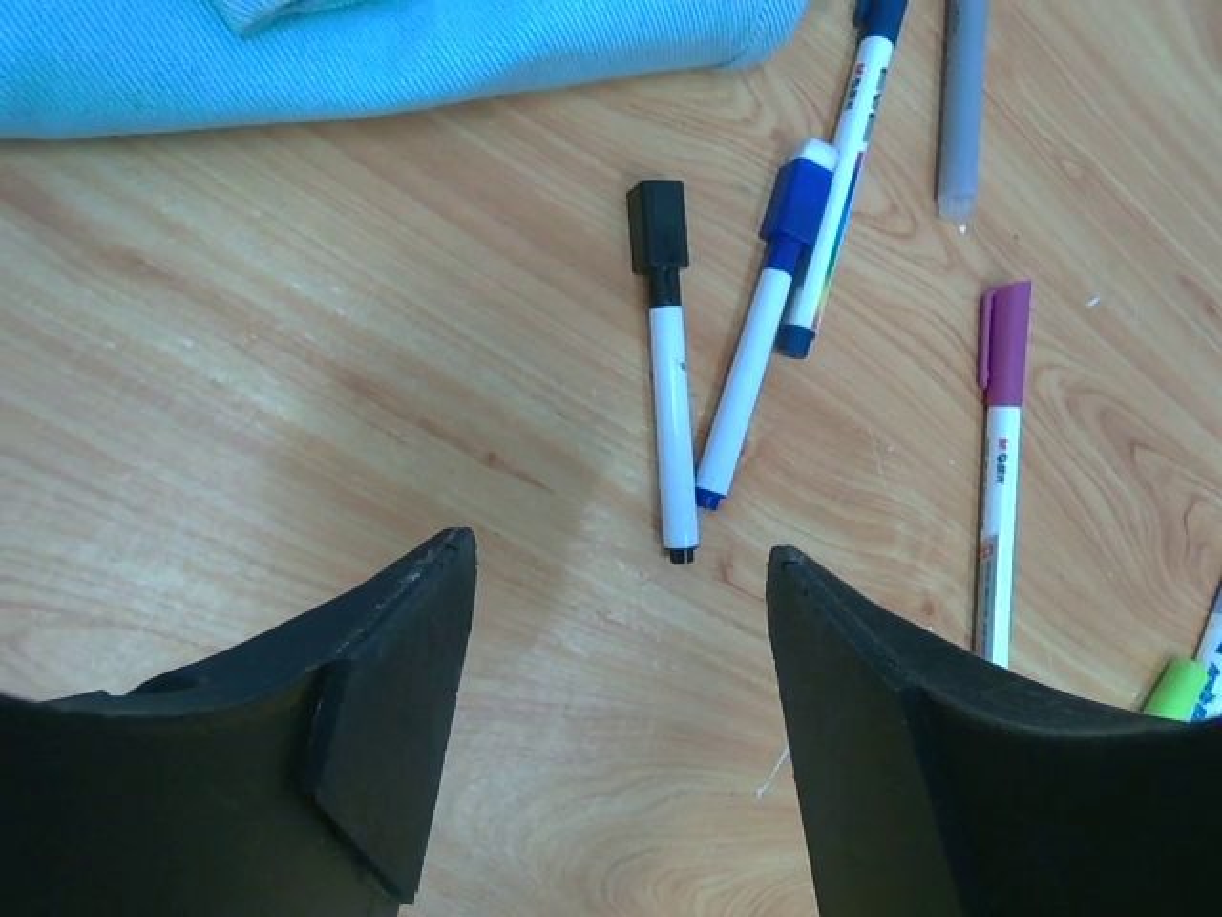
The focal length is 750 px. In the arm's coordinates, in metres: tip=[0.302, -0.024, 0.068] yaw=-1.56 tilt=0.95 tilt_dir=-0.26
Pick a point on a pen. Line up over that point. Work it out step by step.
Pen: at (1007, 304)
Going straight down, the gripper lands at: (548, 537)
Error right in the picture ≈ 0.149 m
Error up in the picture ≈ 0.076 m
Picture right, in the arm's axes = (cos(yaw), sin(yaw)) = (cos(-1.56), sin(-1.56)) = (0.011, -1.000)
Picture up, in the arm's axes = (-sin(yaw), cos(yaw)) = (1.000, 0.011)
Move = error right × picture right + error up × picture up = 0.149 × (0.011, -1.000) + 0.076 × (1.000, 0.011) = (0.078, -0.148) m
New position = tip + move = (0.302, -0.024) + (0.078, -0.148) = (0.380, -0.172) m
Length of the move = √(0.078² + (-0.148)²) = 0.167 m
Lined up to begin with (within 0.02 m)? 0.167 ≥ 0.02, so no
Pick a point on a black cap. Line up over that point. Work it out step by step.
Black cap: at (655, 201)
Going straight down, the gripper lands at: (548, 537)
Error right in the picture ≈ 0.023 m
Error up in the picture ≈ 0.090 m
Picture right, in the arm's axes = (cos(yaw), sin(yaw)) = (cos(-1.56), sin(-1.56)) = (0.011, -1.000)
Picture up, in the arm's axes = (-sin(yaw), cos(yaw)) = (1.000, 0.011)
Move = error right × picture right + error up × picture up = 0.023 × (0.011, -1.000) + 0.090 × (1.000, 0.011) = (0.090, -0.022) m
New position = tip + move = (0.302, -0.024) + (0.090, -0.022) = (0.392, -0.046) m
Length of the move = √(0.090² + (-0.022)²) = 0.093 m
Lined up to begin with (within 0.02 m)? 0.093 ≥ 0.02, so no
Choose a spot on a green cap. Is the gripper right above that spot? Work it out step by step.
Green cap: at (1173, 698)
Going straight down, the gripper lands at: (548, 537)
Error right in the picture ≈ 0.241 m
Error up in the picture ≈ -0.062 m
Picture right, in the arm's axes = (cos(yaw), sin(yaw)) = (cos(-1.56), sin(-1.56)) = (0.011, -1.000)
Picture up, in the arm's axes = (-sin(yaw), cos(yaw)) = (1.000, 0.011)
Move = error right × picture right + error up × picture up = 0.241 × (0.011, -1.000) + (-0.062) × (1.000, 0.011) = (-0.059, -0.242) m
New position = tip + move = (0.302, -0.024) + (-0.059, -0.242) = (0.243, -0.266) m
Length of the move = √((-0.059)² + (-0.242)²) = 0.249 m
Lined up (within 0.02 m)? 0.249 ≥ 0.02, so no
